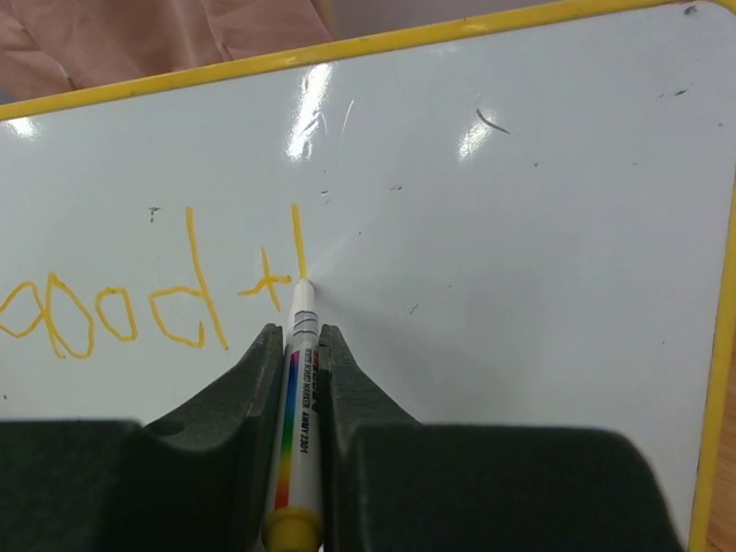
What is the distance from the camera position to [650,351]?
18.8cm

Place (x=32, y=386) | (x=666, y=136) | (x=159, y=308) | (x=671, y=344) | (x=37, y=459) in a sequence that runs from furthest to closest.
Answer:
(x=32, y=386), (x=159, y=308), (x=671, y=344), (x=666, y=136), (x=37, y=459)

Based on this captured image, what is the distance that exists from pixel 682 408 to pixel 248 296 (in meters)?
0.17

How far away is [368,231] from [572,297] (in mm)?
77

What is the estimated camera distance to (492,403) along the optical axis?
203 millimetres

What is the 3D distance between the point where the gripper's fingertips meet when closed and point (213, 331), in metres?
0.08

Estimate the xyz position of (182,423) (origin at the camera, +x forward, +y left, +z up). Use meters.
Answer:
(0.076, 0.029, -0.023)

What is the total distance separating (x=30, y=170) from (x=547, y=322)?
21.2cm

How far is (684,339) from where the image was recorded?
18.5 centimetres

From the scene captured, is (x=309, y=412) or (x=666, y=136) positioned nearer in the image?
(x=309, y=412)

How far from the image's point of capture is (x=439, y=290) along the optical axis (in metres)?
0.19

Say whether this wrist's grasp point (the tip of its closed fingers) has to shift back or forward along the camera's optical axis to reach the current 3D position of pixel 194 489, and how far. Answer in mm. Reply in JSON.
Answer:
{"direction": "back", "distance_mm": 100}

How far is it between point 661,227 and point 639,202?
1.1 cm

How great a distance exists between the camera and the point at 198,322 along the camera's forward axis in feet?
0.68

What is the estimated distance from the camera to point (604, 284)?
0.18m

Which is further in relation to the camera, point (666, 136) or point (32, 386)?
point (32, 386)

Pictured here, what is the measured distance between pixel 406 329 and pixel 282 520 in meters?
0.13

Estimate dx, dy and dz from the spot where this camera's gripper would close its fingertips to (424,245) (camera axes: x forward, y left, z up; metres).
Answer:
(0.036, -0.040, 0.030)

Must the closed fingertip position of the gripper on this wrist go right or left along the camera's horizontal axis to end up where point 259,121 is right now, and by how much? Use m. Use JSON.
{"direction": "left", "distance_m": 0.020}

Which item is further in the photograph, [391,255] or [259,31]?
[259,31]

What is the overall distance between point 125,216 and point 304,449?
5.72 inches

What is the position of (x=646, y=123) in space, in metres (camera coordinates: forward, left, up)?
(0.162, -0.087, 0.048)

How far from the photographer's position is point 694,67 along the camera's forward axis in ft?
0.51

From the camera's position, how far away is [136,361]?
0.22 meters

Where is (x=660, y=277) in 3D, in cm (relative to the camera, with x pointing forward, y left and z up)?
(17.8, -10.0, -0.1)

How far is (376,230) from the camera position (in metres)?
0.18

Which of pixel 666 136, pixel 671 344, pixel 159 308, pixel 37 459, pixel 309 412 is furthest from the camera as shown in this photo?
pixel 159 308
